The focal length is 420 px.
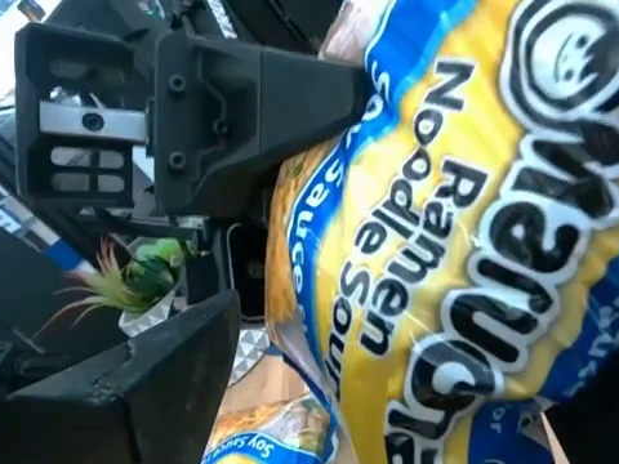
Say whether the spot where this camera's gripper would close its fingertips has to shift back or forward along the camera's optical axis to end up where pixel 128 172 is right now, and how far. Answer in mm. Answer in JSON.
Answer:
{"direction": "forward", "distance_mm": 48}

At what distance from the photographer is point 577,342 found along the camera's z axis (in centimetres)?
6.0

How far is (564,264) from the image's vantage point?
56 millimetres

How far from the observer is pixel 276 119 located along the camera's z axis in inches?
4.74

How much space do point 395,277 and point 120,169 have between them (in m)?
0.122

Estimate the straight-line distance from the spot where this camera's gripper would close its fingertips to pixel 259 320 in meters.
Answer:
0.086

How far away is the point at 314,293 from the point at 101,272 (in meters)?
0.445

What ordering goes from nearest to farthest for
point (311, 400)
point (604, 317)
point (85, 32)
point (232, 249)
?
point (604, 317) → point (85, 32) → point (232, 249) → point (311, 400)

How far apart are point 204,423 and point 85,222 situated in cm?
51.4

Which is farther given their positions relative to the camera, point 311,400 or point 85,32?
point 311,400

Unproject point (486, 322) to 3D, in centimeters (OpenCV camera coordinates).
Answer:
(2.7, 1.4, 6.2)

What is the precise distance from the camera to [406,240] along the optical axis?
7.0 cm

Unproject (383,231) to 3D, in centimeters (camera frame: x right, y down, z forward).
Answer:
(1.3, 0.0, 7.5)

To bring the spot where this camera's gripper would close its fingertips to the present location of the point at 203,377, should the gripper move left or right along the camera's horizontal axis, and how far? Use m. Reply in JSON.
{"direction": "left", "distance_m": 0.038}

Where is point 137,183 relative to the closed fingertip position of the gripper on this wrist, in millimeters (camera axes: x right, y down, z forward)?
(-80, -37, 49)

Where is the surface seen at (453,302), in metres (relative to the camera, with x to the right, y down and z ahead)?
(0.022, 0.011, 0.064)

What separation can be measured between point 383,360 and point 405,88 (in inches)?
1.96

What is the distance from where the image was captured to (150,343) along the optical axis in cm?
7.5

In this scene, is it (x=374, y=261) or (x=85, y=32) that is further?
(x=85, y=32)

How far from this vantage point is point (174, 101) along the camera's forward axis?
0.138m

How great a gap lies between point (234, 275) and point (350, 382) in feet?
0.339

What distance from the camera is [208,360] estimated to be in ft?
0.284

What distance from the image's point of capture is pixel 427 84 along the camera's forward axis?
72 mm

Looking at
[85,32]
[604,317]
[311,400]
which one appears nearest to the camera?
[604,317]

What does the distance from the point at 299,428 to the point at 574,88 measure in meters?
0.286

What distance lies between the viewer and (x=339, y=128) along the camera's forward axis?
0.103 metres

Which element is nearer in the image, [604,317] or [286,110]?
[604,317]
